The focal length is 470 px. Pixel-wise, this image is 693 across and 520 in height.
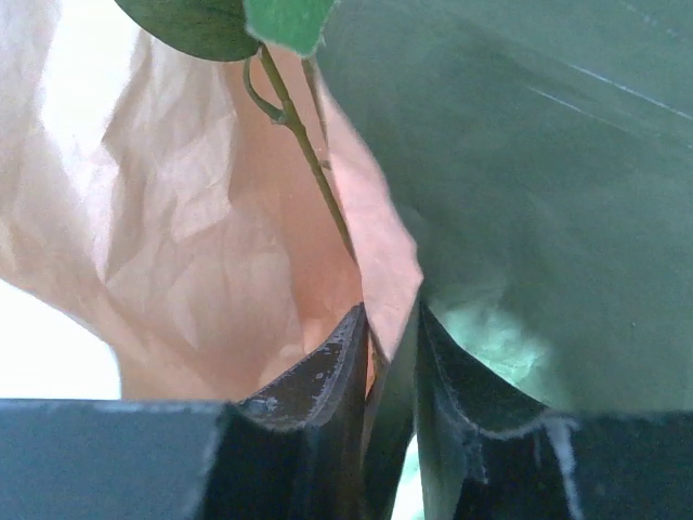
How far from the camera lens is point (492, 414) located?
2.68 inches

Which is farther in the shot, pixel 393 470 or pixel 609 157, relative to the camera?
pixel 609 157

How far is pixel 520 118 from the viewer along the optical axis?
0.132 metres

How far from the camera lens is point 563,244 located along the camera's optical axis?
0.130 m

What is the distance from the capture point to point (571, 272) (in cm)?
13.0

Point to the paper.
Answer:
(625, 163)

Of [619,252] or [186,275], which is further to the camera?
[186,275]

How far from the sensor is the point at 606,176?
125 mm

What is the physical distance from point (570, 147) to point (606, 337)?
56mm

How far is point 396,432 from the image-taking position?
4.12 inches

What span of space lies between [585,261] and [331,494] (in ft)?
0.330

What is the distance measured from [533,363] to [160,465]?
0.128m

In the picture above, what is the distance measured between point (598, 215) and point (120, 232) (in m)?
0.183

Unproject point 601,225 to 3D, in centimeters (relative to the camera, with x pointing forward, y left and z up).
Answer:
(12.5, -7.2, 1.0)

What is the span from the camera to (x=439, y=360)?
3.78 inches

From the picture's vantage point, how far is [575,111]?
12.7cm

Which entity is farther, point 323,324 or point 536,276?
point 323,324

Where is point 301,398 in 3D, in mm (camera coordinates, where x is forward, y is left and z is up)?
(79, 7, -23)
